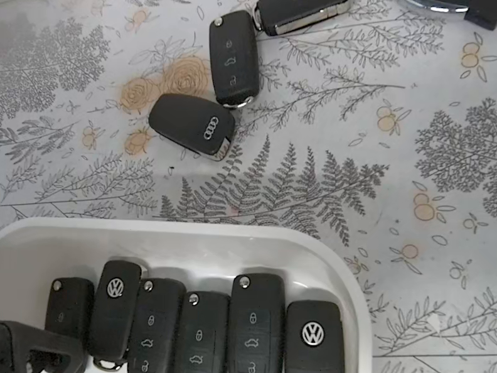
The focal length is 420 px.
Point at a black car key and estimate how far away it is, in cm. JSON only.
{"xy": [256, 297], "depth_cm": 25.8}
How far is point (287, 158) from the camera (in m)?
0.291
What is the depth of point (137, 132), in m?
0.333
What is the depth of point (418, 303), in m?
0.248
